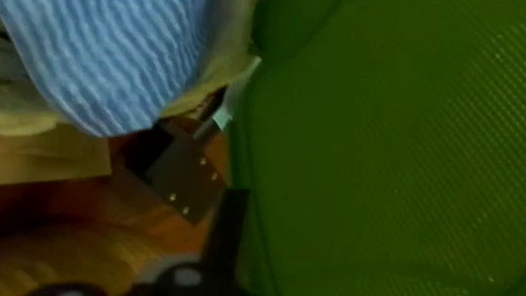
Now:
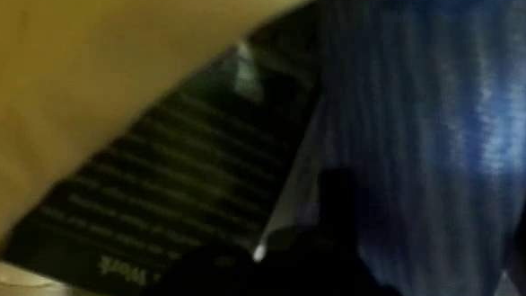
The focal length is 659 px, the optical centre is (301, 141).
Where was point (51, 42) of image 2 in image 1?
out of view
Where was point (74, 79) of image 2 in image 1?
out of view
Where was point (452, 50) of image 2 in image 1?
out of view
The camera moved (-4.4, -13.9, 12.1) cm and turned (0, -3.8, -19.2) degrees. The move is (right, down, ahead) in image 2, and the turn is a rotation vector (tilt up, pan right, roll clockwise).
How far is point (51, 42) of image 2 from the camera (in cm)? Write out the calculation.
In image 1: out of view, so can't triangulate
Depth by eye ≈ 7.5 cm
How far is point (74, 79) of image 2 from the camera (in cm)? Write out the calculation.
In image 1: out of view, so can't triangulate
Depth by eye ≈ 7.7 cm
